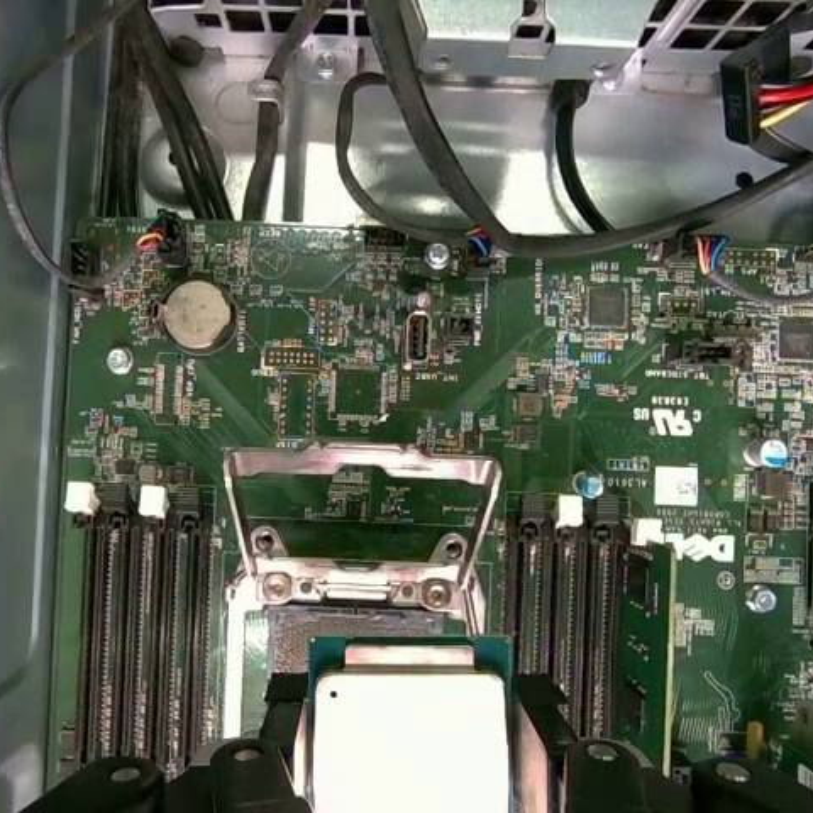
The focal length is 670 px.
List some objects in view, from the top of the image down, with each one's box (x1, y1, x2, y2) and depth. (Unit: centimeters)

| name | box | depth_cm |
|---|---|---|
| black cable | [242, 0, 334, 222] | 21.8 |
| black cable | [130, 3, 234, 220] | 21.1 |
| black cable | [134, 30, 217, 220] | 21.4 |
| black cable | [550, 80, 613, 232] | 21.1 |
| metal CPU socket bracket | [224, 444, 501, 632] | 19.4 |
| black RAM slot | [503, 515, 527, 674] | 19.7 |
| black RAM slot | [120, 520, 156, 757] | 19.7 |
| black RAM slot | [100, 520, 130, 755] | 19.6 |
| black RAM slot | [149, 522, 183, 767] | 19.7 |
| black RAM slot | [181, 522, 212, 762] | 19.8 |
| black RAM slot | [76, 522, 108, 766] | 19.7 |
| black RAM slot | [552, 528, 589, 732] | 19.6 |
| black RAM slot | [583, 532, 622, 738] | 19.5 |

